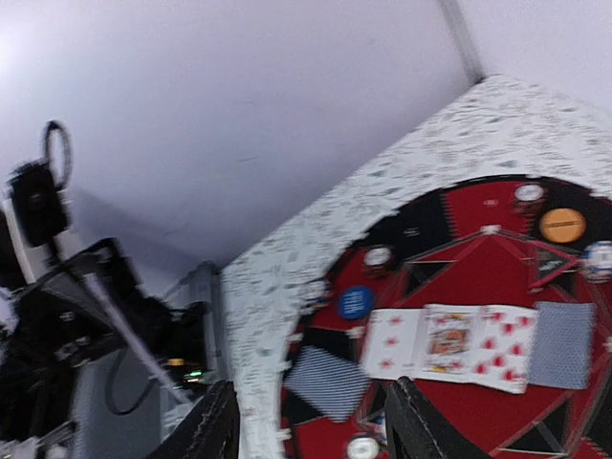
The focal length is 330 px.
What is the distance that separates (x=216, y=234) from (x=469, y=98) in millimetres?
585

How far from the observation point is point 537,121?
41.1cm

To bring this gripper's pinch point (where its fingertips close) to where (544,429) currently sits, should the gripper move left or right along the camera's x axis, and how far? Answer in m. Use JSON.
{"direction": "right", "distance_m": 0.202}

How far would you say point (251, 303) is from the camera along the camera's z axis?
520 millimetres

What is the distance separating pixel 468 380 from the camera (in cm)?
26.3

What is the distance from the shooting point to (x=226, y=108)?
541mm

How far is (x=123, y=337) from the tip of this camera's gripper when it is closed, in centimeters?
12.3

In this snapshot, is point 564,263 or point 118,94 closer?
point 564,263

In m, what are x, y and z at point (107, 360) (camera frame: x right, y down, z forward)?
(-0.508, 0.337, 0.675)

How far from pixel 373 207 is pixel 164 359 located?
0.41 metres

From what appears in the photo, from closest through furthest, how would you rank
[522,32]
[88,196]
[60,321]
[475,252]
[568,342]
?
[60,321] < [568,342] < [475,252] < [522,32] < [88,196]

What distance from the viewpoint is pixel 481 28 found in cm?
49.5

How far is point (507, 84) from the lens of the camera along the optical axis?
1.671 ft

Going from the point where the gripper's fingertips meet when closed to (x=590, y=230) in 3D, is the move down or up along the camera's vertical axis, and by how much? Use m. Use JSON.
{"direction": "up", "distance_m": 0.048}

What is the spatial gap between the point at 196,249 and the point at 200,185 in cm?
15.2

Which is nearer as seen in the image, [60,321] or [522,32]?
[60,321]

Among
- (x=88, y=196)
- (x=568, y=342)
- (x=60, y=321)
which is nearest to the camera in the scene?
(x=60, y=321)

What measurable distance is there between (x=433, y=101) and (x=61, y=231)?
679mm

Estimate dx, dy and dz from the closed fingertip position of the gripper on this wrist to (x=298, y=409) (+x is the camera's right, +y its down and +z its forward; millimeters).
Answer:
(-12, 162, 251)

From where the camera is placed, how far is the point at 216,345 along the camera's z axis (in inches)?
19.41

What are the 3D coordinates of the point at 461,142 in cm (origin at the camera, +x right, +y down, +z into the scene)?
(25.5, -14.2, 48.8)

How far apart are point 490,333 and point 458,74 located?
1.842 feet

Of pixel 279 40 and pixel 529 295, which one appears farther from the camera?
pixel 279 40

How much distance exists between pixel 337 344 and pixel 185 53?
50.6 centimetres

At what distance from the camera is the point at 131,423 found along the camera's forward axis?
47.7 centimetres

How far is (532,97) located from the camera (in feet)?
1.48

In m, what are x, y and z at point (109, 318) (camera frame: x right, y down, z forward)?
(-0.111, 0.051, 0.155)
